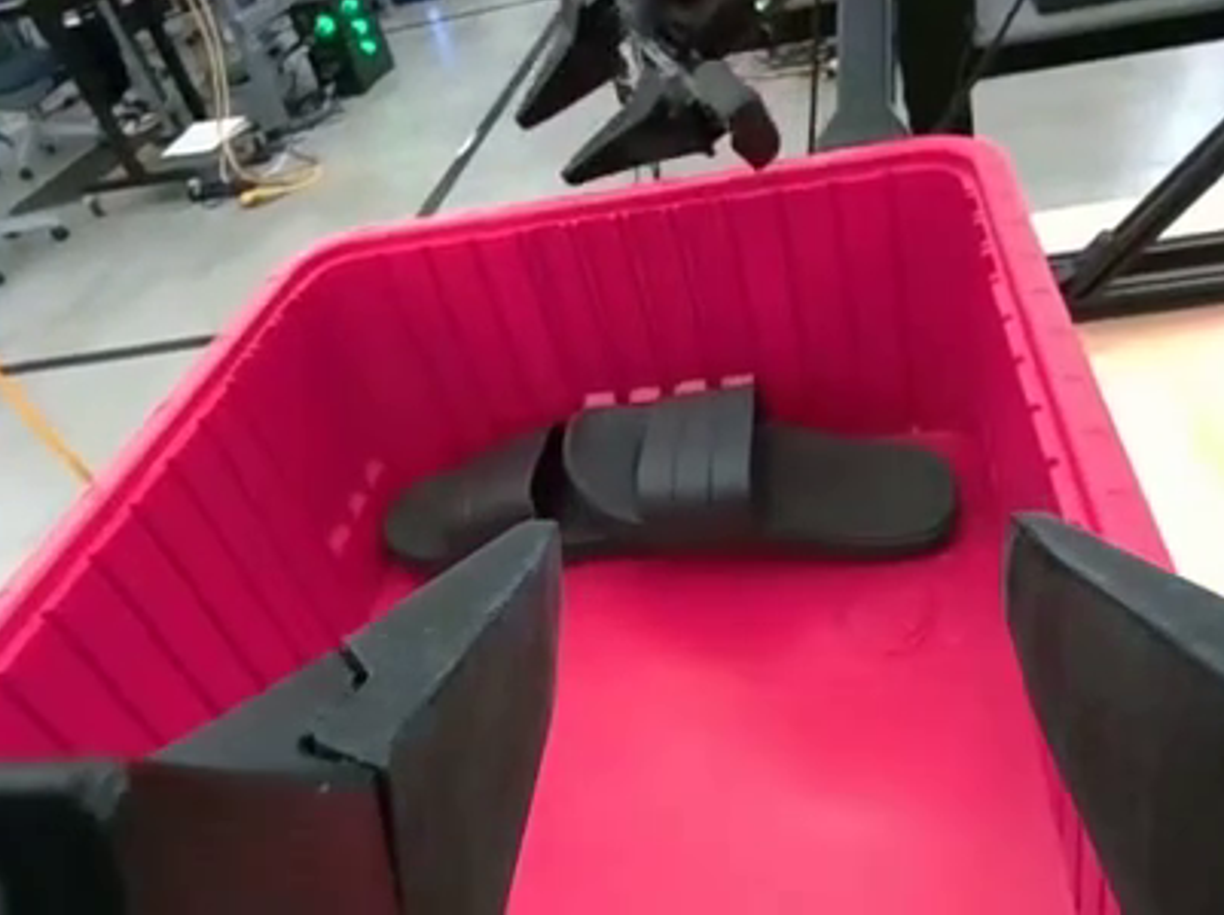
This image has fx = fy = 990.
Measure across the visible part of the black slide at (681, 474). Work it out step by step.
True size ~ 33.7 cm
Endpoints: (424, 480), (949, 469)
Size in the image = sqrt((949 - 424)**2 + (480 - 469)**2) = 525 px
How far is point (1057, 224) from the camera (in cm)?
81.0
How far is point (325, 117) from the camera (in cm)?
465.0
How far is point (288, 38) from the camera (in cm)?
481.1
